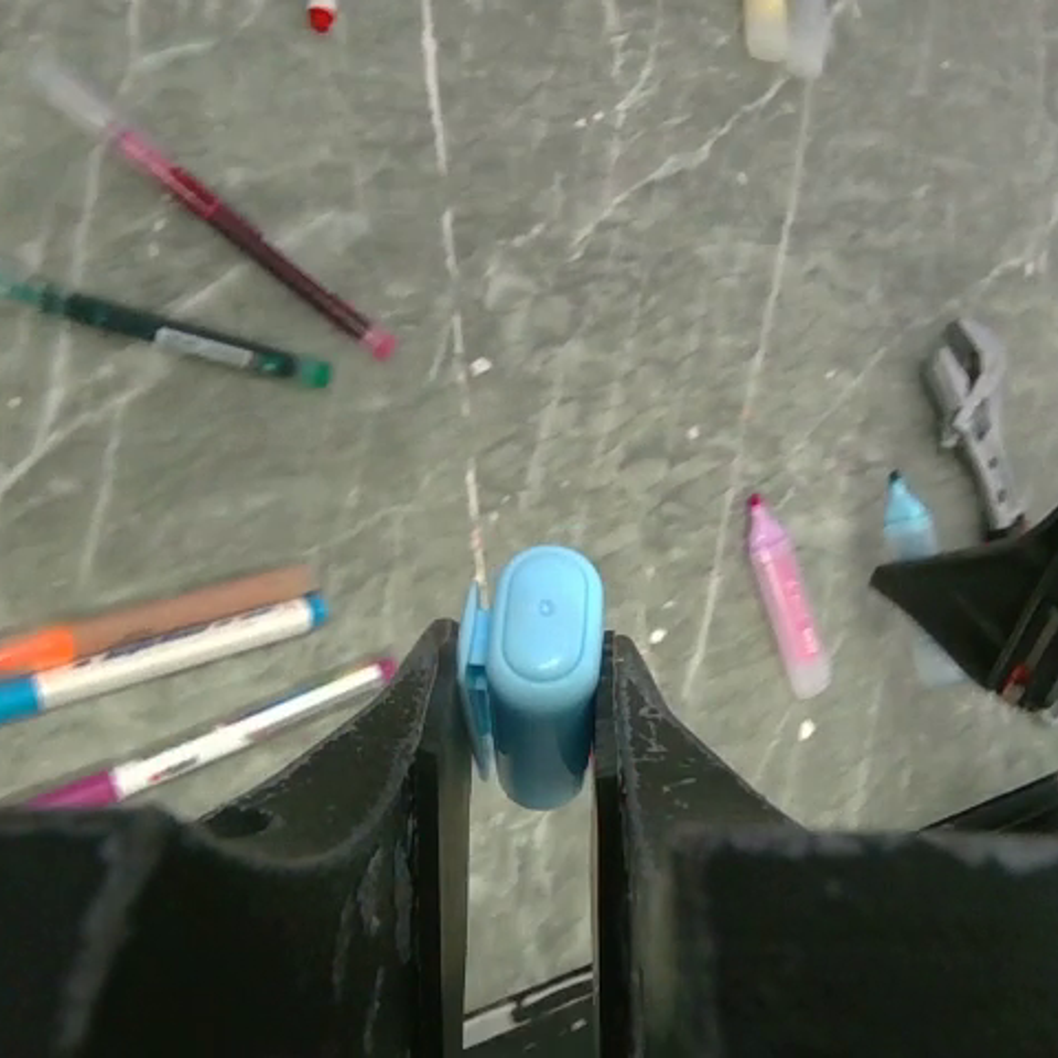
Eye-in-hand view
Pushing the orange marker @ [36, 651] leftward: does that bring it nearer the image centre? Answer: no
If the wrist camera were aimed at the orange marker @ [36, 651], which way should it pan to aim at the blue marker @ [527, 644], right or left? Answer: right
